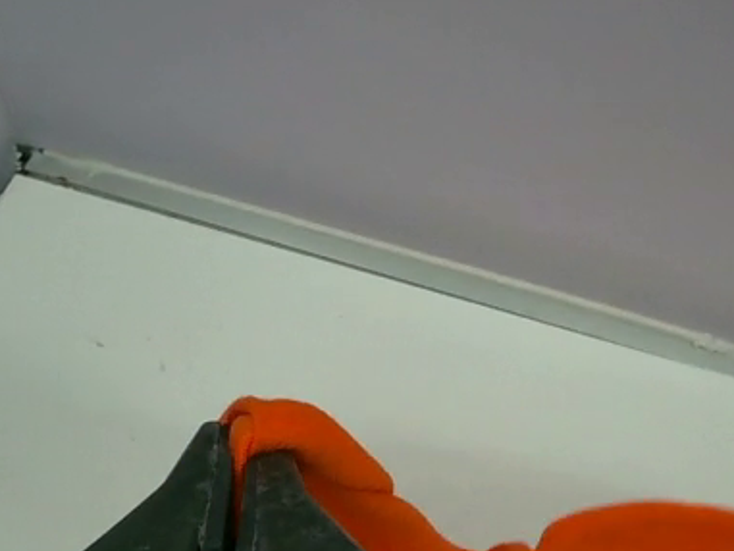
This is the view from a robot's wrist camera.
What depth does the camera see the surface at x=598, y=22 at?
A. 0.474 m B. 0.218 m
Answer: A
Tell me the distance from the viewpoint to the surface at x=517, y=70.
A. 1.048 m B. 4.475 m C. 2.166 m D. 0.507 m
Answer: D
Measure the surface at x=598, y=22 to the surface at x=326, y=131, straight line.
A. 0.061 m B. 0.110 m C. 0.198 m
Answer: C
